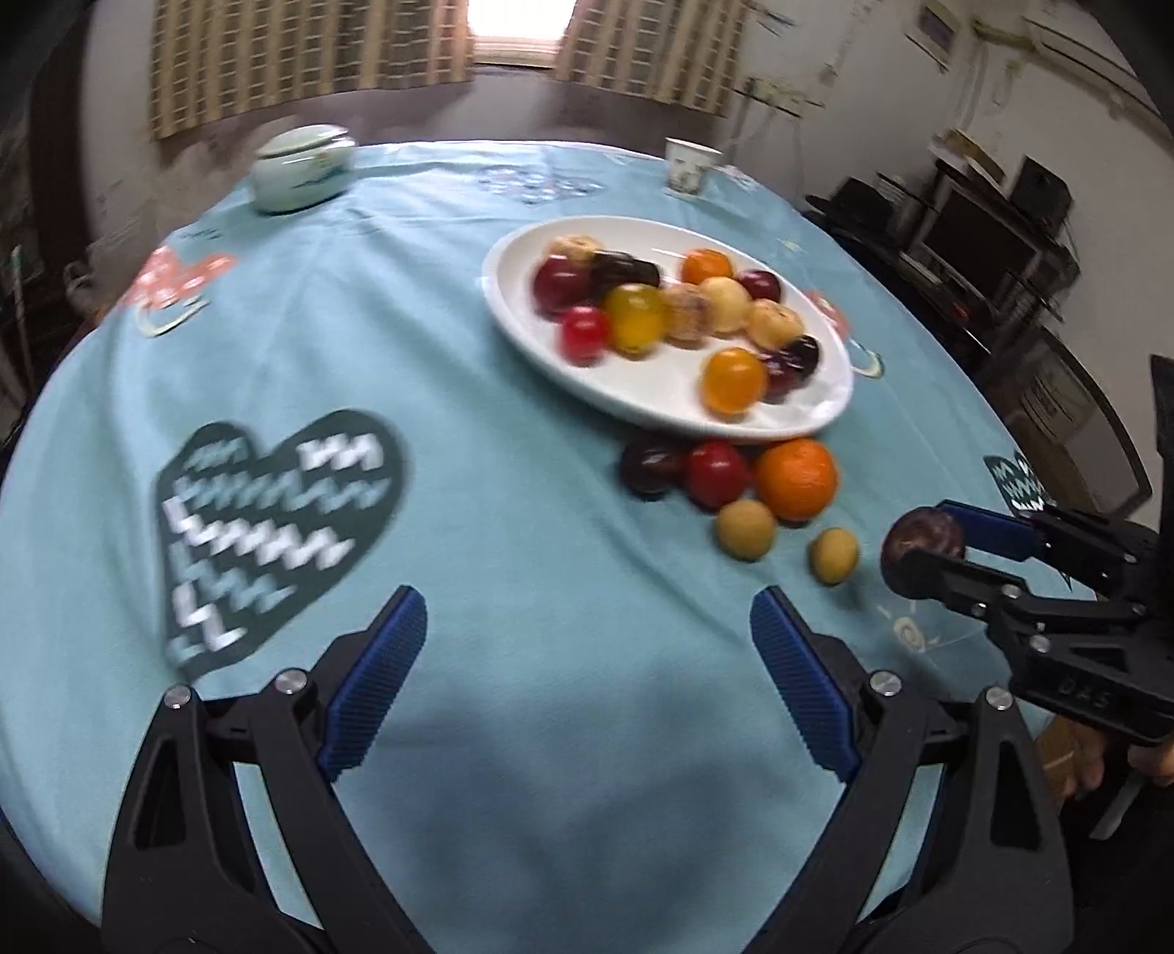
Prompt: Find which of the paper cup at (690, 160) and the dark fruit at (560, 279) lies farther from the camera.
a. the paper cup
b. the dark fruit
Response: a

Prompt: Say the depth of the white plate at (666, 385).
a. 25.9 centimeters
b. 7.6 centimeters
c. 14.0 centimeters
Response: a

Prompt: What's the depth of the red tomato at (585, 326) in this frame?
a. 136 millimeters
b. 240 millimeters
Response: b

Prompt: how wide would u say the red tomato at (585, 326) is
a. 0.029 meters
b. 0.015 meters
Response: a

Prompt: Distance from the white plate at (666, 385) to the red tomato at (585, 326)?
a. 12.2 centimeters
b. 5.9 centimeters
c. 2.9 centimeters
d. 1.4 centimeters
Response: b

